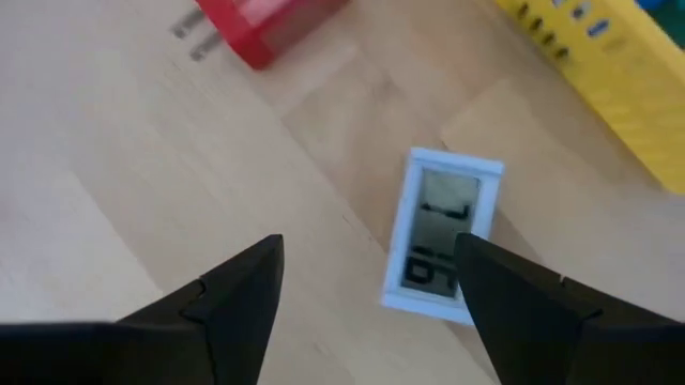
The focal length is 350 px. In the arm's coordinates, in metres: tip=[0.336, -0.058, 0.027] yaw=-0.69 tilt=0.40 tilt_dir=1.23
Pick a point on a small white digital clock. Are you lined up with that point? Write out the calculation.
Small white digital clock: at (439, 241)
Going straight down, the gripper lands at: (378, 234)
Error right in the picture: about 0.023 m
Error up in the picture: about 0.000 m
Picture right, in the arm's axes = (cos(yaw), sin(yaw)) = (cos(-0.69), sin(-0.69)) = (0.771, -0.637)
Picture up, in the arm's axes = (-sin(yaw), cos(yaw)) = (0.637, 0.771)
Move = error right * picture right + error up * picture up = 0.023 * (0.771, -0.637) + 0.000 * (0.637, 0.771) = (0.018, -0.015) m
Goal = tip + move = (0.336, -0.058) + (0.018, -0.015) = (0.354, -0.073) m
Distance to move = sqrt(0.018^2 + (-0.015)^2) = 0.023 m
Lined up (within 0.02 m)? 0.023 >= 0.02, so no
